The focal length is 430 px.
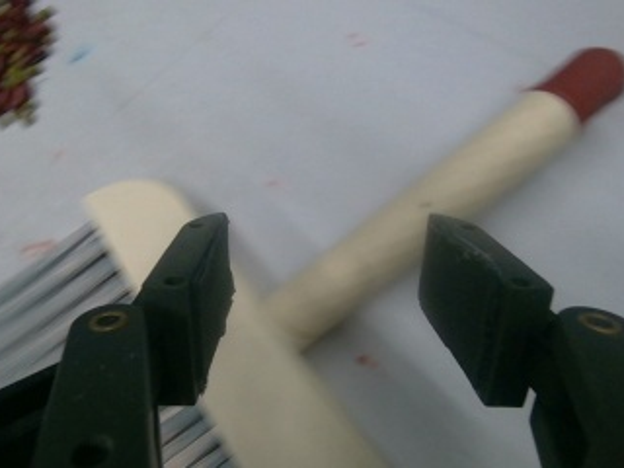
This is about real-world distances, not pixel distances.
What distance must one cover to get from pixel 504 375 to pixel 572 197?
11.0 cm

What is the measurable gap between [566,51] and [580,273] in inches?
3.86

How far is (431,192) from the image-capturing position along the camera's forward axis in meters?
0.153

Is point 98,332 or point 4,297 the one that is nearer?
point 98,332

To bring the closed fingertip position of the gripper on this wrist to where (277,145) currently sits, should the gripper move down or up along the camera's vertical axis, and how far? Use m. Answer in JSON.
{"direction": "up", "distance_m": 0.044}

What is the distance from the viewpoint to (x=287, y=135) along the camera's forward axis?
0.587 feet

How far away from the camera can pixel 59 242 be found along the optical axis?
6.64 inches

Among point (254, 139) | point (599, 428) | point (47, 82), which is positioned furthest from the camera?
point (47, 82)

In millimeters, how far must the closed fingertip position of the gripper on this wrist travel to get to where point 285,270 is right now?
47

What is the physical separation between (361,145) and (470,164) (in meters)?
0.043

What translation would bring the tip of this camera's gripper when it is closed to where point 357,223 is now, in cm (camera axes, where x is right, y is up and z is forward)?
(1.4, 1.1, 4.8)

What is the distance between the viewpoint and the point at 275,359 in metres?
0.132

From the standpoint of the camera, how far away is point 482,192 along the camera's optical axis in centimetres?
15.2

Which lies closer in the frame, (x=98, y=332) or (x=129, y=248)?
(x=98, y=332)

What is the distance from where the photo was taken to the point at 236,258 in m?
0.160

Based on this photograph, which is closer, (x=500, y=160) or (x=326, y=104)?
(x=500, y=160)

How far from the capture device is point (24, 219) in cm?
17.4

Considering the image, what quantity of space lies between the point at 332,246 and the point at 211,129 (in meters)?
0.076

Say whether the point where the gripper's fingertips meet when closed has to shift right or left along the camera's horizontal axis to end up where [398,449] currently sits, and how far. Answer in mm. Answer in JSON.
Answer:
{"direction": "right", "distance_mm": 23}

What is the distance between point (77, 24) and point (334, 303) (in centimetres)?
20.2

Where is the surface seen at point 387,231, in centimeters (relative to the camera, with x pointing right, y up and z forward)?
(2.7, 0.1, 15.4)

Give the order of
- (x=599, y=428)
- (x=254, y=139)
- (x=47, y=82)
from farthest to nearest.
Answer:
(x=47, y=82), (x=254, y=139), (x=599, y=428)

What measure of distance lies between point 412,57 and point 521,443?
154mm

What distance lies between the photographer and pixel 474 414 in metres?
0.135

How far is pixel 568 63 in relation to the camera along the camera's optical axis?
0.549ft

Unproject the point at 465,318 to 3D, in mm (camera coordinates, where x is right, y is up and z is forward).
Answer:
(30, -17, 84)

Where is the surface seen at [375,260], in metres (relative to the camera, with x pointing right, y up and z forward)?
(0.022, -0.009, 0.153)
